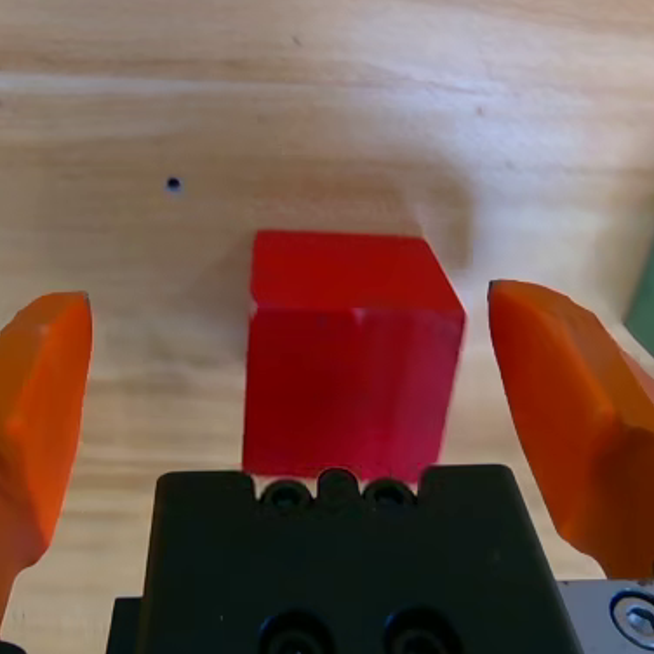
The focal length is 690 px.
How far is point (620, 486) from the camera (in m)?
0.096
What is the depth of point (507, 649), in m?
0.062
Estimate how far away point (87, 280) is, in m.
0.168
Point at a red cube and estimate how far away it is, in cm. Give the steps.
Pixel: (357, 320)
Opposite edges: (247, 351), (456, 361)
Apparent size = √((456 - 247)² + (361 - 351)²) = 209 px
Actual size ≈ 3.9 cm
Depth = focal length × actual size / apparent size = 690 × 3.9 / 209 = 12.9 cm
